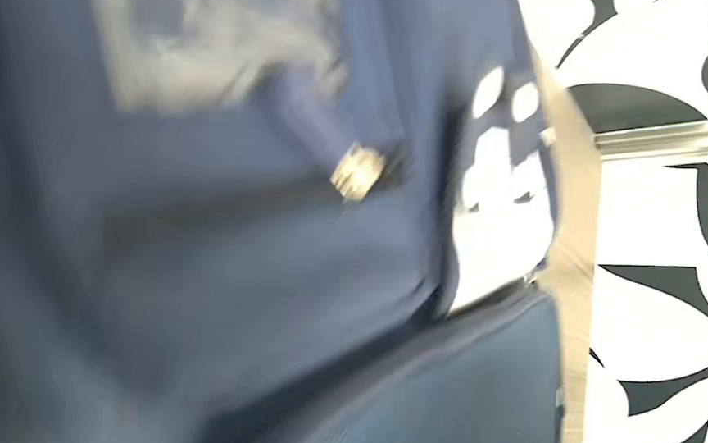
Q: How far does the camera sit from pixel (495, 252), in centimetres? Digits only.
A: 30.2
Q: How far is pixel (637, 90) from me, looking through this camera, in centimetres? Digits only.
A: 70.1
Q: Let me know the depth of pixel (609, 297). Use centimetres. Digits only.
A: 77.0
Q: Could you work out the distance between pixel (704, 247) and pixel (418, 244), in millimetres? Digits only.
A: 639
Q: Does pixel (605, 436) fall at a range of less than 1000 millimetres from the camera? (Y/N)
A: Y.
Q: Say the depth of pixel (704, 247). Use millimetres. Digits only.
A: 728
